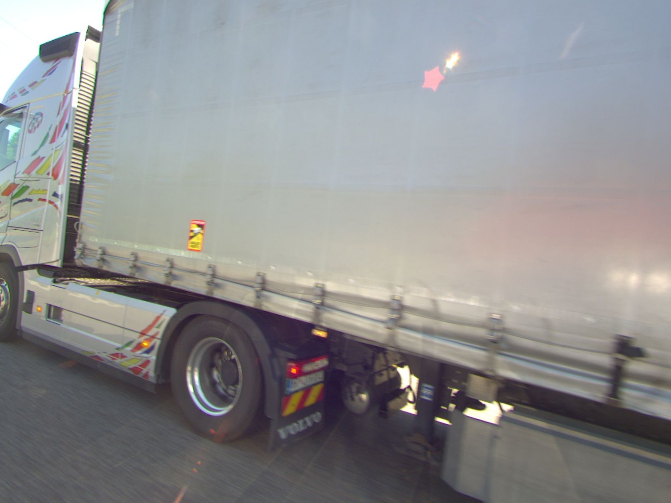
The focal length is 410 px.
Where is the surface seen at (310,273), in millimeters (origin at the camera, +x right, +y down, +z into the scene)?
(-171, 148, 2794)

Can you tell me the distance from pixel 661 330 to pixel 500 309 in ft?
2.12

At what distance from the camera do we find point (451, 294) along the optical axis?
7.40 ft

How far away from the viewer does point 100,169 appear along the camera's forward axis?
166 inches

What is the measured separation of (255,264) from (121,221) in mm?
1774

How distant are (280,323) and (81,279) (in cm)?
229

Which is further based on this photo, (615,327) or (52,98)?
(52,98)

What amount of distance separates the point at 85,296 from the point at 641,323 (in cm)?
451

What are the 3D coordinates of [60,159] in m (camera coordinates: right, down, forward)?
(-3.12, -1.01, 4.59)

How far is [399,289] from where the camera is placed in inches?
95.4

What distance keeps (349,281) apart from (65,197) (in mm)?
3628

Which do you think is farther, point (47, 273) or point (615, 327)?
point (47, 273)

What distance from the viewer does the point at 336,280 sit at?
269cm

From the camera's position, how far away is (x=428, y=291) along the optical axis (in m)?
2.32

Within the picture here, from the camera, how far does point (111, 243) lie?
12.6ft

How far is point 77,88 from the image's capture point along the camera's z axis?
4.63 meters

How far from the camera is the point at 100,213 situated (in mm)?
4149

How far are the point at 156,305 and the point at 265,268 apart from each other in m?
1.55

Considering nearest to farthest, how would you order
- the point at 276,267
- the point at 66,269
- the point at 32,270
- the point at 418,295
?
the point at 418,295 < the point at 276,267 < the point at 66,269 < the point at 32,270

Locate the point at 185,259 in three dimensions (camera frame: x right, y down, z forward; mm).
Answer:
(-1298, 66, 3526)

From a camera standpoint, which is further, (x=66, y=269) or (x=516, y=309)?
(x=66, y=269)

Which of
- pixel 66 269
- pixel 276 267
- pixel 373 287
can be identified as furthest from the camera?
pixel 66 269

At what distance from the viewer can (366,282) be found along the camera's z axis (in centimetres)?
257
